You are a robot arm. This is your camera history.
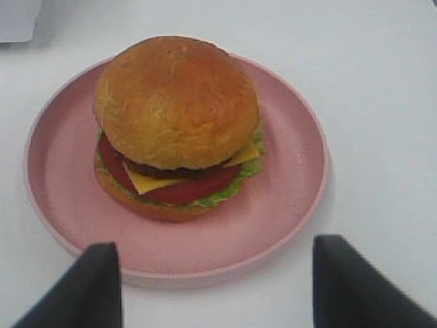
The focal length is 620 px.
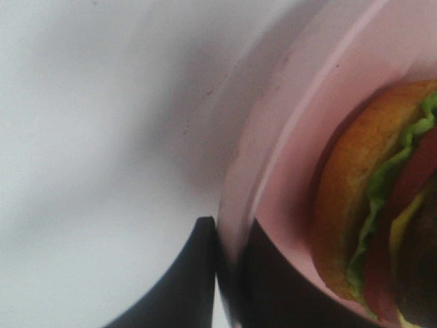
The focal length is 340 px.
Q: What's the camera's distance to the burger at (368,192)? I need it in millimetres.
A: Roughly 120 millimetres from the viewpoint.
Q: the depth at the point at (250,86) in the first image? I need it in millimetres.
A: The point at (250,86) in the first image sits about 397 millimetres away.
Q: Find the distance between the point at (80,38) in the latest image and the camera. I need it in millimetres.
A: About 134 millimetres from the camera.
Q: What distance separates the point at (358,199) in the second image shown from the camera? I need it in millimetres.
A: Estimated at 122 millimetres.
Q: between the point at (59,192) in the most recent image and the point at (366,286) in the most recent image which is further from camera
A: The point at (59,192) in the most recent image lies farther out.
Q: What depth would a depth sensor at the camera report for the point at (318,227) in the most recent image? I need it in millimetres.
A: Depth: 132 millimetres.
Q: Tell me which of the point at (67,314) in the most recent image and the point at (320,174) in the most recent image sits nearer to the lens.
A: The point at (320,174) in the most recent image is nearer the lens.
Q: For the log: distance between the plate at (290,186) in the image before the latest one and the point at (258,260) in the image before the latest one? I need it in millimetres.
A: ~72 millimetres
